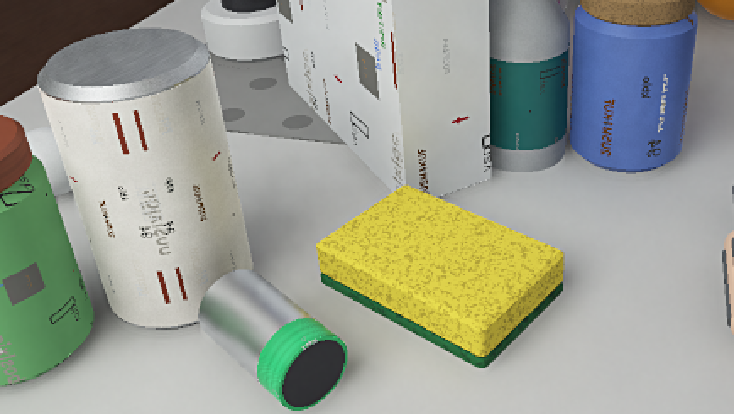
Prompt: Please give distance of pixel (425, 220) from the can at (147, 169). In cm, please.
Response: 13.0 cm

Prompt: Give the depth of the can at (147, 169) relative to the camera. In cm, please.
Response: 34.2 cm

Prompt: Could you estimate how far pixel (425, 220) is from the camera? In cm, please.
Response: 40.1 cm

